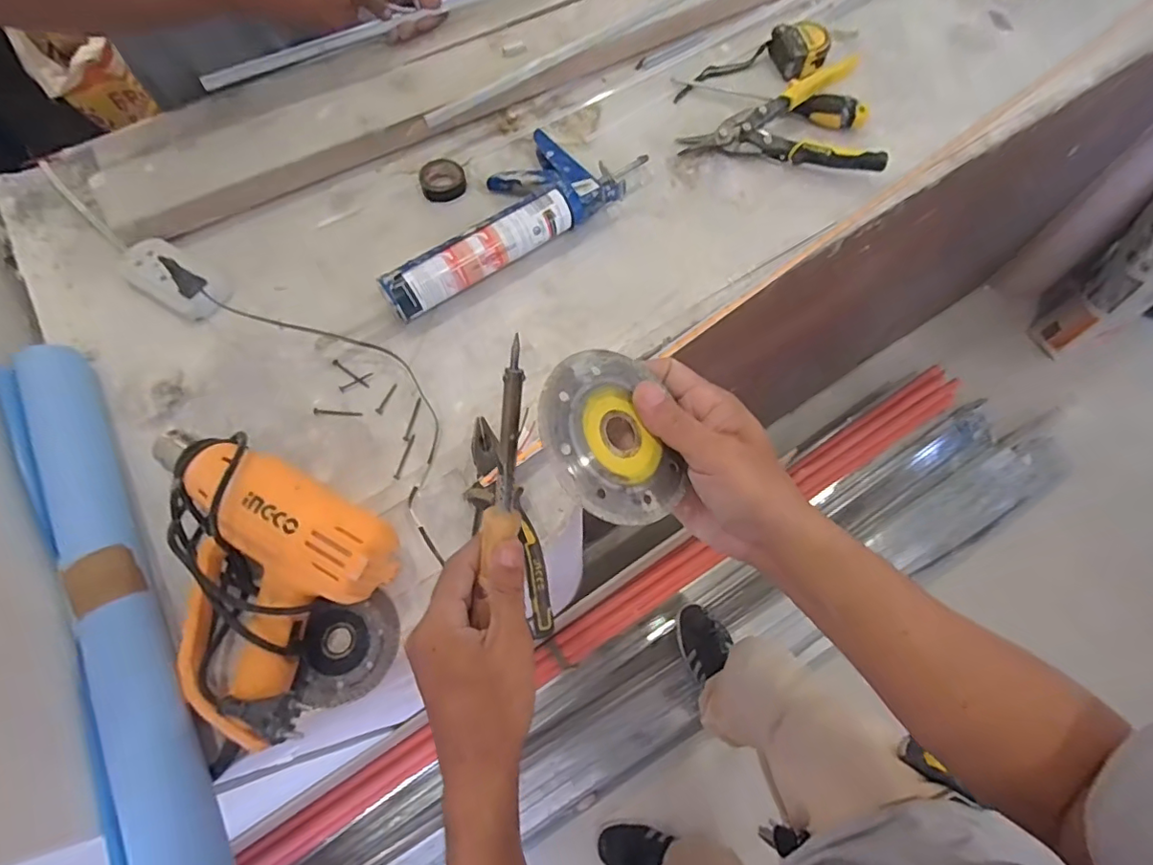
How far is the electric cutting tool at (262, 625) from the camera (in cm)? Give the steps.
Edge pixels: (214, 438), (214, 778)
Physical size across the view ≈ 28.6 cm
Apparent size = 778 − 438 = 340 px
Focal length ≈ 550 px
Depth = focal length × physical size ÷ apparent size = 550 × 28.6 ÷ 340 = 46.3 cm
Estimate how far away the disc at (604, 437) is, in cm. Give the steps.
Edge pixels: (613, 351), (613, 524)
Physical size across the view ≈ 9.3 cm
Apparent size = 524 − 351 = 173 px
Depth = focal length × physical size ÷ apparent size = 550 × 9.3 ÷ 173 = 29.6 cm
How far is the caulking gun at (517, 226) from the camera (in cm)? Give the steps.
Edge pixels: (396, 314), (647, 155)
Physical size across the view ≈ 33.7 cm
Apparent size = √((647 − 396)² + (314 − 155)²) = 297 px
Depth = focal length × physical size ÷ apparent size = 550 × 33.7 ÷ 297 = 62.4 cm
